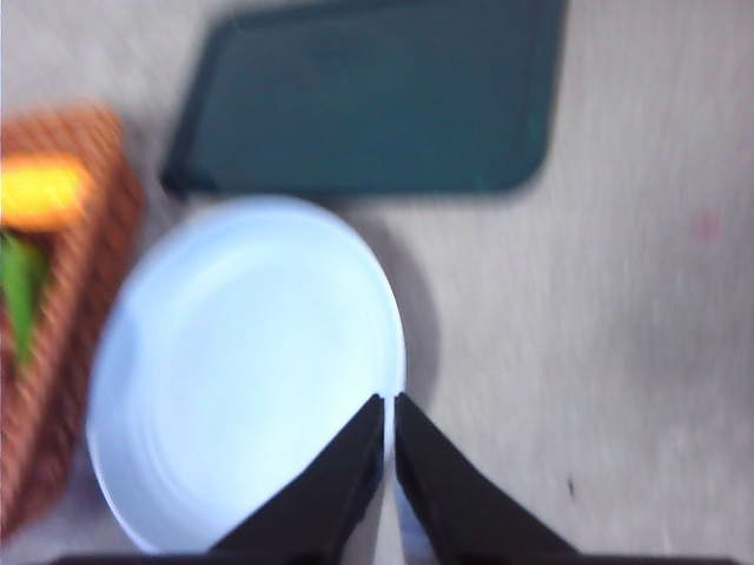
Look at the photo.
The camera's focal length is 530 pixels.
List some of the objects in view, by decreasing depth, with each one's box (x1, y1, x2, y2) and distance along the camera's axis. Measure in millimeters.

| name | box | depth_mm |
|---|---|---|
| yellow toy vegetable | [0, 154, 92, 232] | 357 |
| green toy vegetable | [0, 233, 48, 366] | 348 |
| dark green tray | [163, 0, 563, 197] | 334 |
| white plate | [87, 197, 405, 552] | 320 |
| brown wicker basket | [0, 106, 143, 539] | 294 |

